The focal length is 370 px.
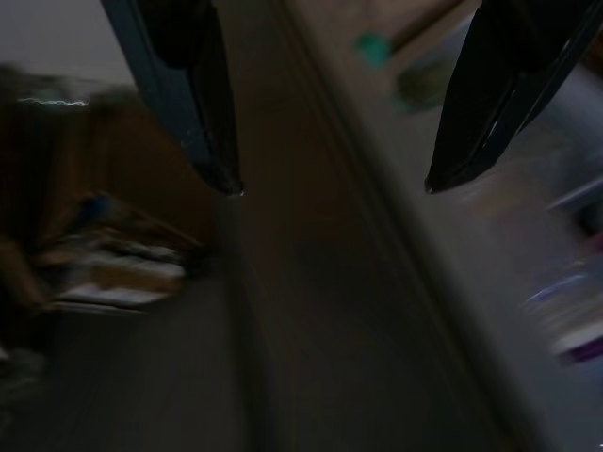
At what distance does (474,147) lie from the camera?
83mm

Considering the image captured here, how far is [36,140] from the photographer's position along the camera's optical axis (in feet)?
2.643

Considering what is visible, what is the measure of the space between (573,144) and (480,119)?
1056mm

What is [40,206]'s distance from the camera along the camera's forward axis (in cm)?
76.2

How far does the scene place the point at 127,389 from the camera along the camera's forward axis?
82.3cm

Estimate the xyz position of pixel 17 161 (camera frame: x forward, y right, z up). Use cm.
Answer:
(73.2, -55.8, 14.1)

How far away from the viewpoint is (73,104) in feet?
2.592

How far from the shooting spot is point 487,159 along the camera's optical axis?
0.085 metres

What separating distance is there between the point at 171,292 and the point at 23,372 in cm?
49.5

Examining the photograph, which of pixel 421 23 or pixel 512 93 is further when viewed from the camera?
pixel 421 23

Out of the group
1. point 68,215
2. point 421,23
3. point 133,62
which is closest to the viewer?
point 133,62

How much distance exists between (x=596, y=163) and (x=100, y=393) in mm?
1277

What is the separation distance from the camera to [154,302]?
0.860 metres

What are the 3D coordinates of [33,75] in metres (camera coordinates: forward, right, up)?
(0.764, -0.549, 0.324)

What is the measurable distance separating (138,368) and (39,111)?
1.934ft

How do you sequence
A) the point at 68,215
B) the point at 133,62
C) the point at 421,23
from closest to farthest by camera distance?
the point at 133,62 → the point at 68,215 → the point at 421,23

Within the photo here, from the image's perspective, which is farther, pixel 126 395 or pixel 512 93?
pixel 126 395

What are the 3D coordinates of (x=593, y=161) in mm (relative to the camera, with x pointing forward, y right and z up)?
(873, 694, 170)

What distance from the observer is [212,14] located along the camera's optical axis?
75 millimetres

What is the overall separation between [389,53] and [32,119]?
857mm

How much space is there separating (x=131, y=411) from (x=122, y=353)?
0.429 ft

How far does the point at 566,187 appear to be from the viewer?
88.0 centimetres

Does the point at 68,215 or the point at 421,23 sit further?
the point at 421,23
